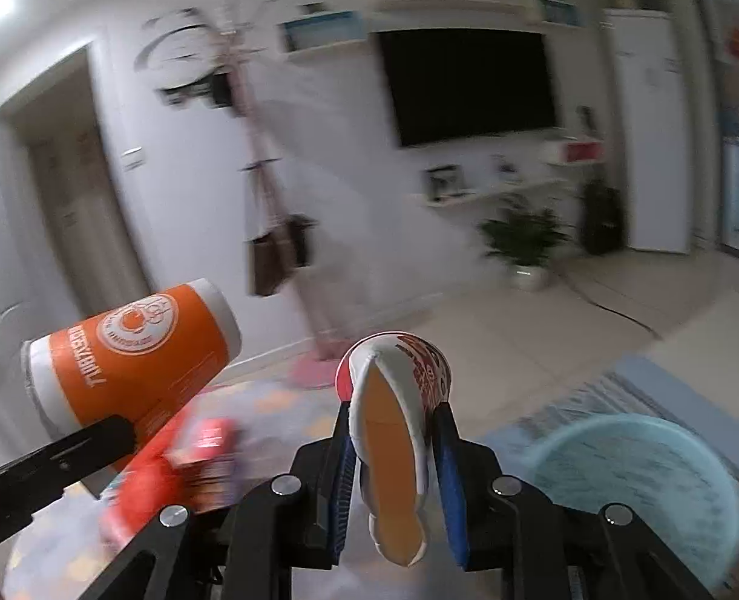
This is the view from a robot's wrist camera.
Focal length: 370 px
the pale-blue waste basket near (670, 478) depth estimate = 0.31 m
the red paper cup near (399, 417) → the pale-blue waste basket near (670, 478) length = 0.46 m
nearer of the red paper cup near (399, 417) and pixel (439, 231) = The red paper cup near (399, 417)
pixel (608, 124) minus pixel (509, 420) depth = 0.77 m
